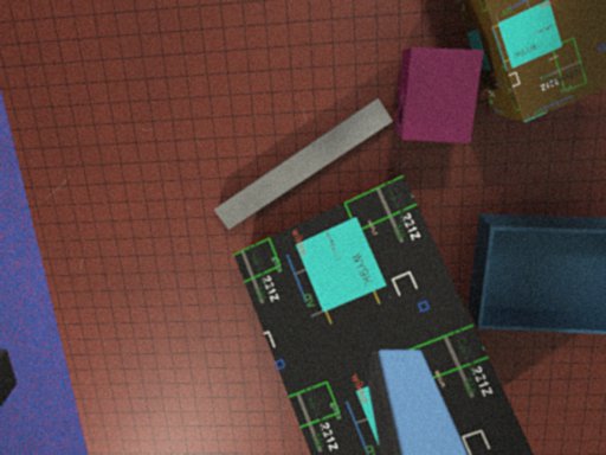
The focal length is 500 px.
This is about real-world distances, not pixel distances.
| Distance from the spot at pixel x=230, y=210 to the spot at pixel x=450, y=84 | 20.3 cm |
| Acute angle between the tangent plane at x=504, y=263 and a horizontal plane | 0° |
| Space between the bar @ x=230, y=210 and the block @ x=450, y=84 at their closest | 0.4 cm |
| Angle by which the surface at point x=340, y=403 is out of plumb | 65° |
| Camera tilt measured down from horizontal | 72° |
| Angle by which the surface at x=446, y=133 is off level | 0° |
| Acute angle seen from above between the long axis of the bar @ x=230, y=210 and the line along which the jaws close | 35° |
